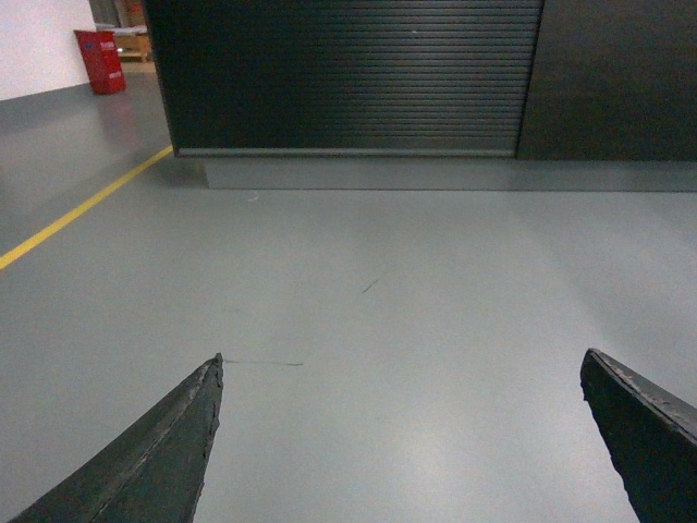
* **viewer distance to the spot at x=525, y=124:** 1605 mm
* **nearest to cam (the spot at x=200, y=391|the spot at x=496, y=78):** The spot at x=200, y=391
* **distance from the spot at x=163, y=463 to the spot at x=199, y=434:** 13 mm
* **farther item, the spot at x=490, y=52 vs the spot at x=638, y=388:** The spot at x=490, y=52
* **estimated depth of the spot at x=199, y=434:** 86 mm
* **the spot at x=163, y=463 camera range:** 74 mm
